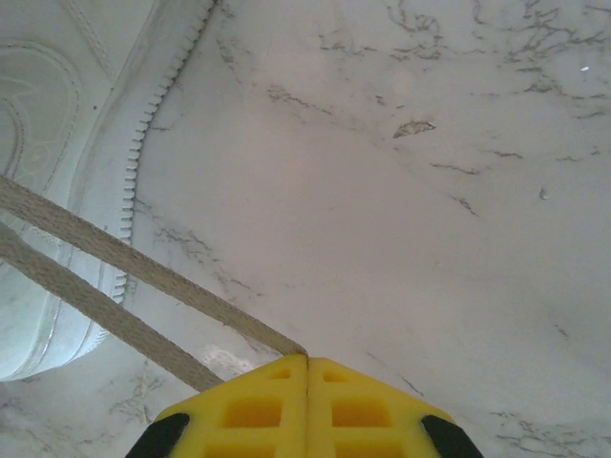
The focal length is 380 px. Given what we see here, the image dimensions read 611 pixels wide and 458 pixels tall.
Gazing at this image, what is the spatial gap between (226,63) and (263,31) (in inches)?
0.85

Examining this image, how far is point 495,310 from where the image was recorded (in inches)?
5.15

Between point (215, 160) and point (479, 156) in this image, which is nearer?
point (479, 156)

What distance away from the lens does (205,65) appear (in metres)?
0.170

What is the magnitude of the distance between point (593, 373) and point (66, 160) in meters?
0.198

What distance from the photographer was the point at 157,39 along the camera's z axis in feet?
0.495

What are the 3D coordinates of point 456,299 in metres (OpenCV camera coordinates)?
(0.055, 0.024, 0.135)

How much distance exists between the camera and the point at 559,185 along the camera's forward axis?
0.402 ft

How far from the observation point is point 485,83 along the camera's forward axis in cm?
12.9

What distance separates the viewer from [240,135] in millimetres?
165

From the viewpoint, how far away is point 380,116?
0.142 m

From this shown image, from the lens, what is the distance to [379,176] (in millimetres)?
143

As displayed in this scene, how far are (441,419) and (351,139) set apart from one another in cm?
10.8

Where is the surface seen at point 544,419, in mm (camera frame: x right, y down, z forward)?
(81, 64, 126)

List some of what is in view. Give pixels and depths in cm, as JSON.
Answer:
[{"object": "shoe", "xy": [57, 143], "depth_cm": 13.3}]

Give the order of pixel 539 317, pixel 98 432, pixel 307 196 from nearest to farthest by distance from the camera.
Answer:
pixel 539 317 → pixel 307 196 → pixel 98 432

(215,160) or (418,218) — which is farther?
(215,160)

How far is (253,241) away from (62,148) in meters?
0.080
